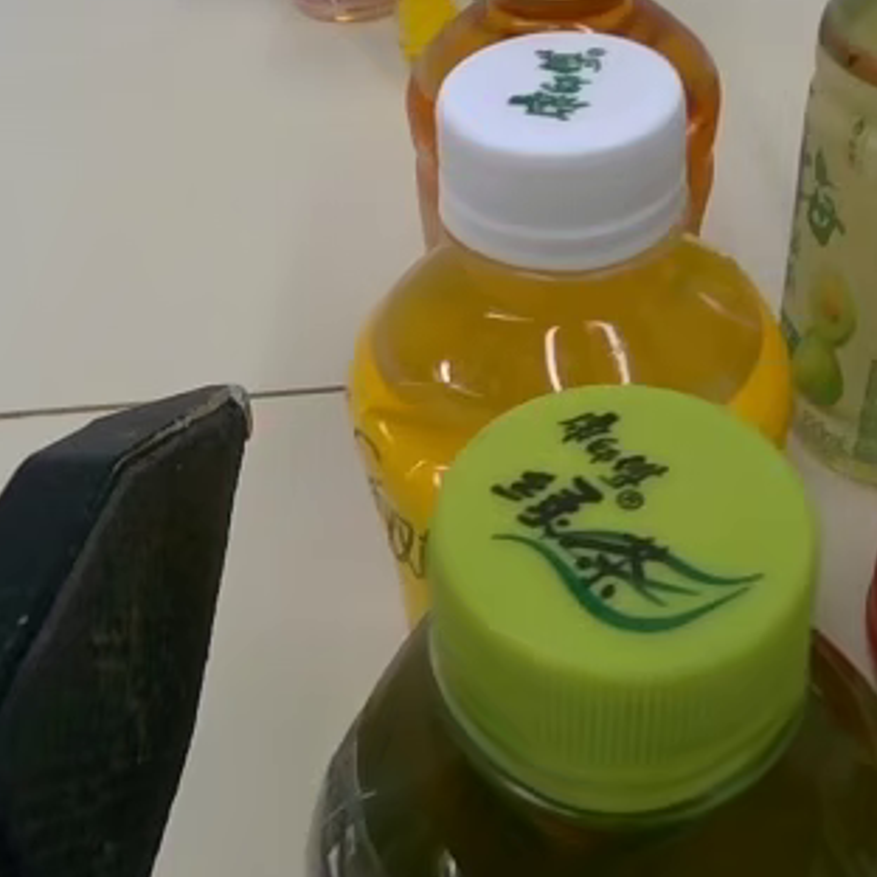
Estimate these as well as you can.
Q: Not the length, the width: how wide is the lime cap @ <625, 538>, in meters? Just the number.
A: 0.026
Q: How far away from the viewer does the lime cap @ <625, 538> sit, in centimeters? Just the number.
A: 7.8
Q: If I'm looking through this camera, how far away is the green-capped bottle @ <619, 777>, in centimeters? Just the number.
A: 7.4
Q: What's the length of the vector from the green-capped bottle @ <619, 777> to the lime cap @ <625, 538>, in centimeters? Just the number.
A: 1.6
